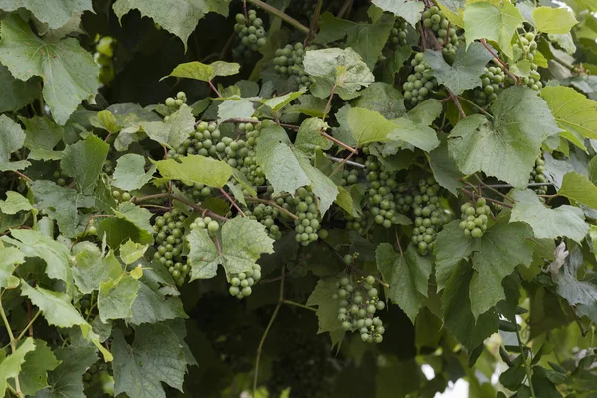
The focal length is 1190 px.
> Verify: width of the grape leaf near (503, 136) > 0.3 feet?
Yes.
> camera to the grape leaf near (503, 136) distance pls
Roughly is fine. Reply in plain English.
The range from the camera to the grape leaf near (503, 136) is 5 feet.
